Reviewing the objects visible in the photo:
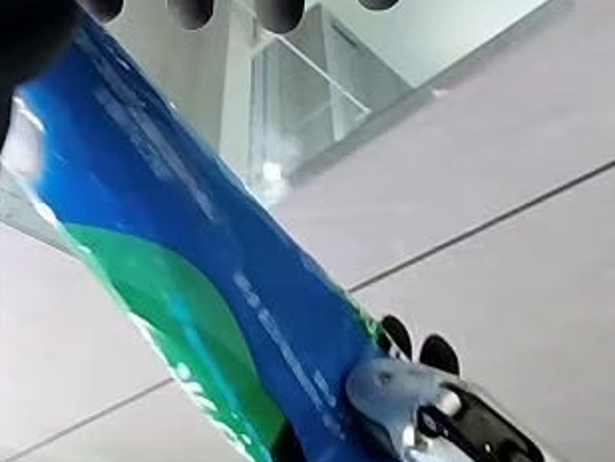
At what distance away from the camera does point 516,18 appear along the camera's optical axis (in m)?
0.555

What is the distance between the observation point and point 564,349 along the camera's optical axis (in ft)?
3.203

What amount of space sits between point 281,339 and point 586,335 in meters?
0.809

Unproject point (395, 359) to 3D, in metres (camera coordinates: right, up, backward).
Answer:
(0.036, -0.053, -0.275)

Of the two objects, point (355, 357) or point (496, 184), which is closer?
point (355, 357)

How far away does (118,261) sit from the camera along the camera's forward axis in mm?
210

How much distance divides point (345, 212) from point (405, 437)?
21.25 inches

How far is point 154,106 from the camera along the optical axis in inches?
8.18

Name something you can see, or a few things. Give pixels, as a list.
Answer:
- tube [221, 279]

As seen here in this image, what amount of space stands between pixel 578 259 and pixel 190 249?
2.235ft

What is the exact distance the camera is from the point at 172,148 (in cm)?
21.0

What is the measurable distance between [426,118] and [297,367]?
44.3 cm

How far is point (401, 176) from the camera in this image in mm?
711

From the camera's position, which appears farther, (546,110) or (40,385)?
(40,385)

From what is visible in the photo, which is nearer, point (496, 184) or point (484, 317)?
point (496, 184)

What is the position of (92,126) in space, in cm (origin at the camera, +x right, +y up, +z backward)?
(-6.8, 3.3, -19.1)

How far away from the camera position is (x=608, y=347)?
971 millimetres

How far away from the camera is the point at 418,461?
24.9 centimetres
